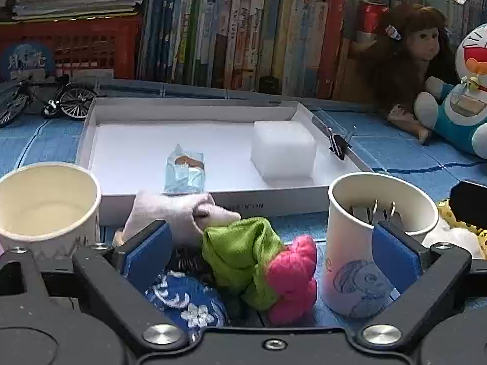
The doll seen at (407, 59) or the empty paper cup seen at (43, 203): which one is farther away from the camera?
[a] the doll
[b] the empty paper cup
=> a
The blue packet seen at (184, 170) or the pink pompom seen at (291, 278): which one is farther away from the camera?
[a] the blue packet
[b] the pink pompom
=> a
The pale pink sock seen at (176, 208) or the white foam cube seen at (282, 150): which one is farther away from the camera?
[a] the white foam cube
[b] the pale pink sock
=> a
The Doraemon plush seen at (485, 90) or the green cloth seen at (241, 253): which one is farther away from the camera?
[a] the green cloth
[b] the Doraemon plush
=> b
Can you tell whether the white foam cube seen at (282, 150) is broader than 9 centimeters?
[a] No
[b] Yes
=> a
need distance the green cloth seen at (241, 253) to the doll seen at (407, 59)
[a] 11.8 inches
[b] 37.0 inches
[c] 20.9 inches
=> c
